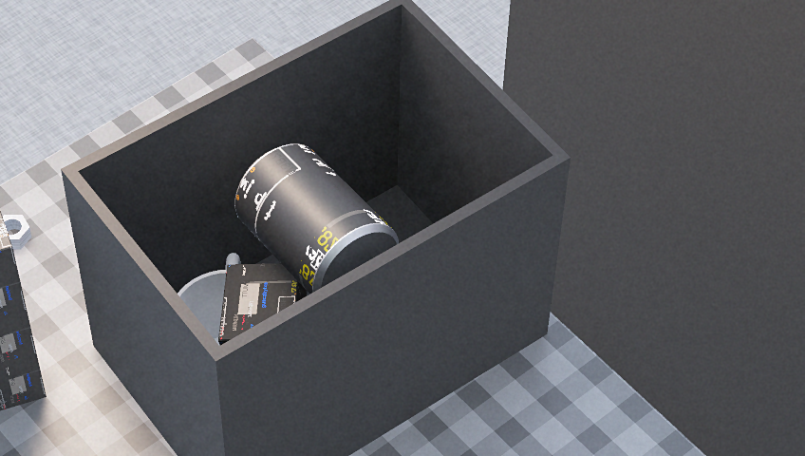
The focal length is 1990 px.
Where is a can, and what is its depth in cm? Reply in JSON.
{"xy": [309, 217], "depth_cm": 139.4}
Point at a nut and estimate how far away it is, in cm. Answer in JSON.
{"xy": [19, 225], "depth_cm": 163.6}
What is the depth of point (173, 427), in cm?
148.2
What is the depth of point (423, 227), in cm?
164.7
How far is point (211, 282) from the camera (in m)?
1.513
